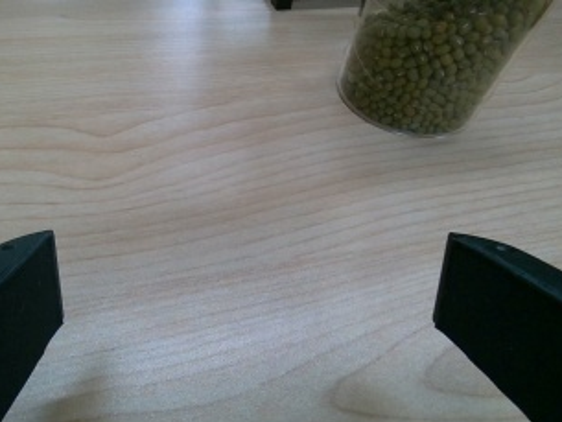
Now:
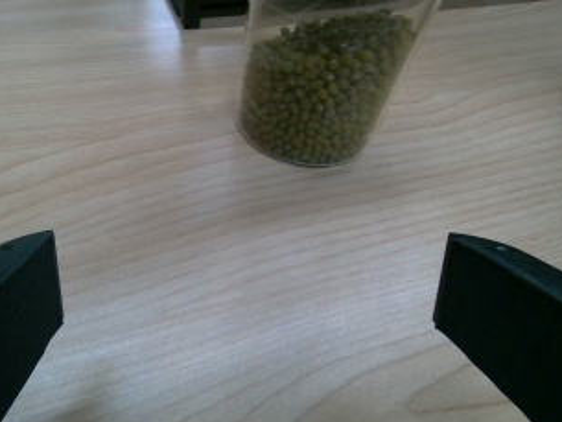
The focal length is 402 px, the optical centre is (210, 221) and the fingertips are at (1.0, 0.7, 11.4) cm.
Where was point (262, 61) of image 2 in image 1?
[385, 29]
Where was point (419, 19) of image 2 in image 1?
out of view
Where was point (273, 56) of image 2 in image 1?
[394, 24]
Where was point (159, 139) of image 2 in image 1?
[267, 106]
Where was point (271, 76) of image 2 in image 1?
[393, 43]
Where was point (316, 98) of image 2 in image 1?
[438, 64]
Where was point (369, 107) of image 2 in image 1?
[488, 75]
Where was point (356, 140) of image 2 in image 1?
[467, 111]
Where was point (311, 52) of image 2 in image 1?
[435, 19]
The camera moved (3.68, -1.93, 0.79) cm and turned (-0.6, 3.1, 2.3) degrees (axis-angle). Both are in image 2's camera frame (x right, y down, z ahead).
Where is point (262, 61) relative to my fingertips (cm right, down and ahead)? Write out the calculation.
Match in image 1: (385, 29)
Lens distortion: small
Corrected for the turn = (385, 29) rotated by (0.6, -3.1, -2.3) degrees = (353, 22)
Shift in x = 353 - 262 = 91 px
Pixels from centre = 353 - 210 = 143 px
Depth = (focal length * move right - pixels from centre * move ahead) / shift = (402 * 3.68 - 143 * 0.79) / 91 = (1479.36 - 112.97) / 91 = 1366.39 / 91 = 15.0 cm
Right of the camera = (x - centre x) * depth / focal length = (262 - 210) * 15.0 / 402 = 1.9 cm
Down from the camera = (y - centre y) * depth / focal length = (61 - 221) * 15.0 / 402 = -6.0 cm
Offset = (right, down, depth) - fingertips = (1.9, -6.0, 15.0) - (1.0, 0.7, 11.4) = (0.9, -6.7, 3.6) cm
Would closing now pinch that exact spot? no
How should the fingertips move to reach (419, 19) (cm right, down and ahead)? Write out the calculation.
Match in image 1: out of view, so can't triangulate
Estimated depth ≈ 13.1 cm
Right of the camera = (x - centre x) * depth / focal length = (419 - 210) * 13.1 / 402 = 6.8 cm
Down from the camera = (y - centre y) * depth / focal length = (19 - 221) * 13.1 / 402 = -6.6 cm
Offset = (right, down, depth) - fingertips = (6.8, -6.6, 13.1) - (1.0, 0.7, 11.4) = (5.8, -7.3, 1.7) cm
Would closing now pinch that exact spot? no
